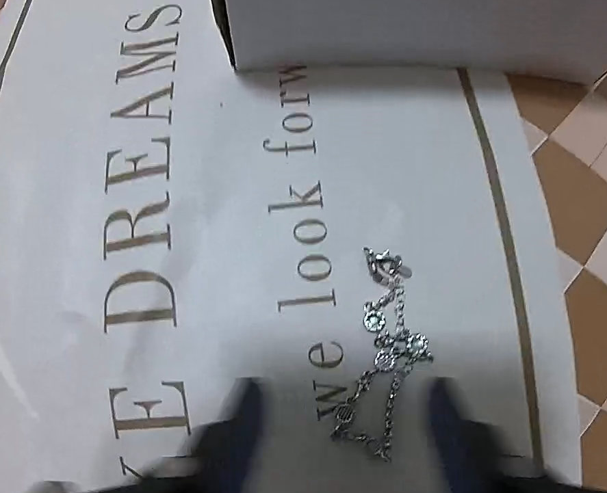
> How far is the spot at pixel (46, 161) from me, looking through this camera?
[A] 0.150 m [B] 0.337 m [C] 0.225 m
[A] 0.150 m
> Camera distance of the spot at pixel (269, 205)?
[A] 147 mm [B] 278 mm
[A] 147 mm
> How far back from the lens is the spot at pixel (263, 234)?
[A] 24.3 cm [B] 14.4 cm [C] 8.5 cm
[B] 14.4 cm
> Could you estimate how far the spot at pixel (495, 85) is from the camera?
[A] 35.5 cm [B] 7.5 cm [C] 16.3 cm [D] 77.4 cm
[C] 16.3 cm
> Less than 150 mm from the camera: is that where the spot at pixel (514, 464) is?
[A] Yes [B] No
[A] Yes
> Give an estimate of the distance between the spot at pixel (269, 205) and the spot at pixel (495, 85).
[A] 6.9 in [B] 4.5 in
[B] 4.5 in
